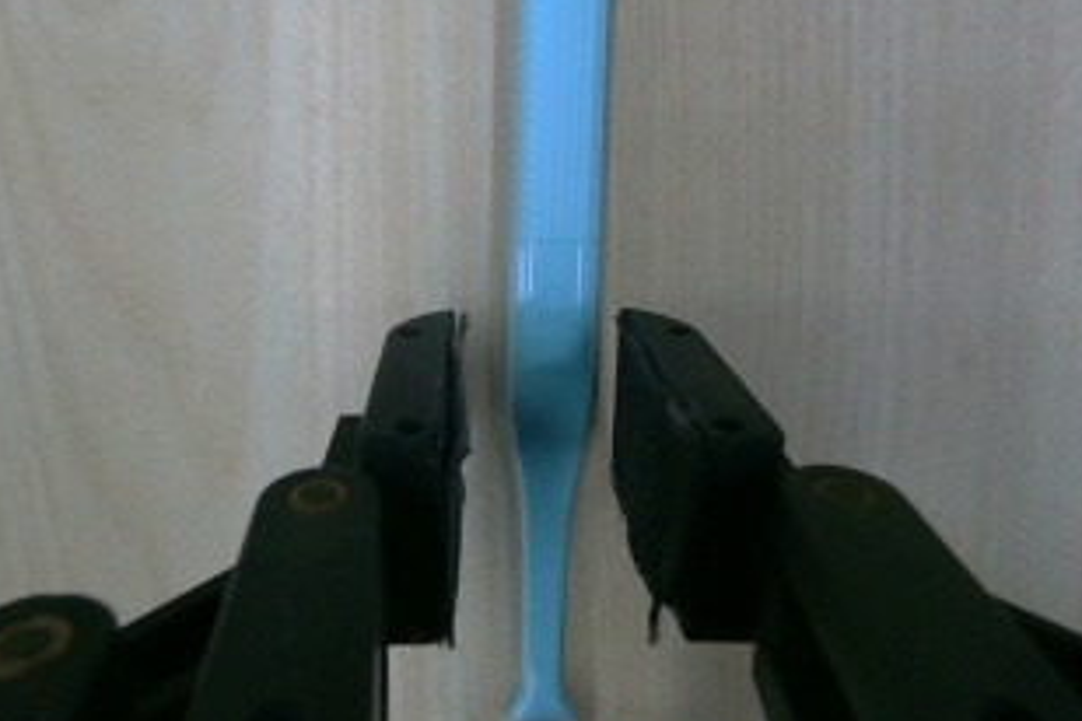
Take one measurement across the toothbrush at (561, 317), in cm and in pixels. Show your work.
True size ≈ 1.2 cm
Edges: (511, 316), (595, 319)
Size in pixels = √((595 − 511)² + (319 − 316)²) = 84 px
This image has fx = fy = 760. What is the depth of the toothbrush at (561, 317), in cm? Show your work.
Depth = focal length × true size ÷ size in pixels = 760 × 1.2 ÷ 84 = 10.9 cm
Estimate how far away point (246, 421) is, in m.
0.123
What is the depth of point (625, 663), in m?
0.124
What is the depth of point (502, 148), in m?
0.115
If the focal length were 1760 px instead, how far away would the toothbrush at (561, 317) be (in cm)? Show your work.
Depth = focal length × true size ÷ size in pixels = 1760 × 1.2 ÷ 84 = 25.1 cm
